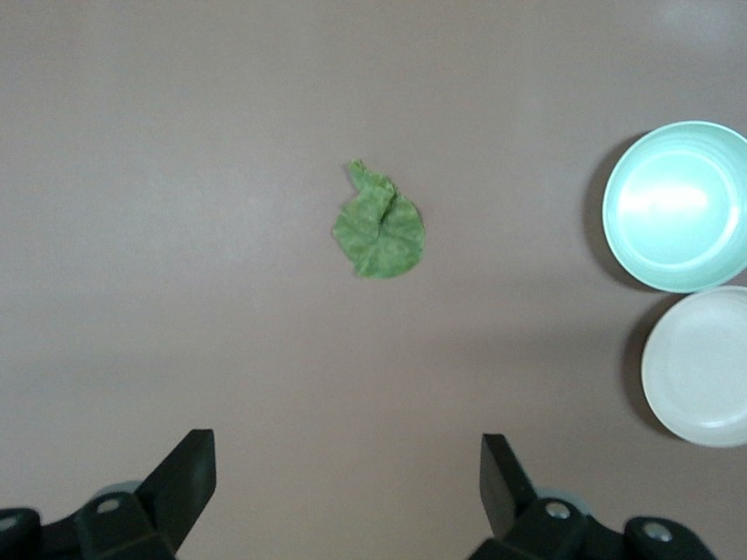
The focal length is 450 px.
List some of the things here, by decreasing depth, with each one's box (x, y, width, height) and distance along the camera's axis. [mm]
1. white bowl: [642, 286, 105, 161], 562 mm
2. green leaf: [333, 160, 92, 118], 553 mm
3. turquoise bowl: [602, 121, 145, 172], 546 mm

